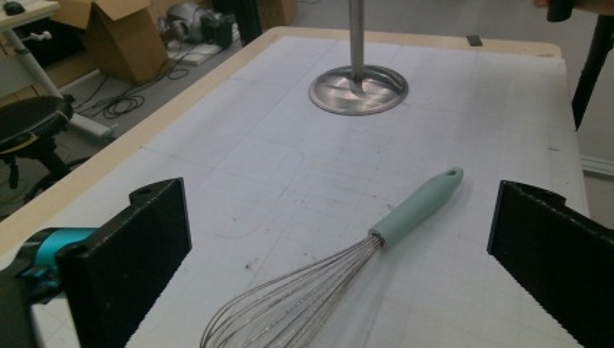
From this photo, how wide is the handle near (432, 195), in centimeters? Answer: 2.2 centimeters
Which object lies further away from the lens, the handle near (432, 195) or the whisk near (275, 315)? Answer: the handle
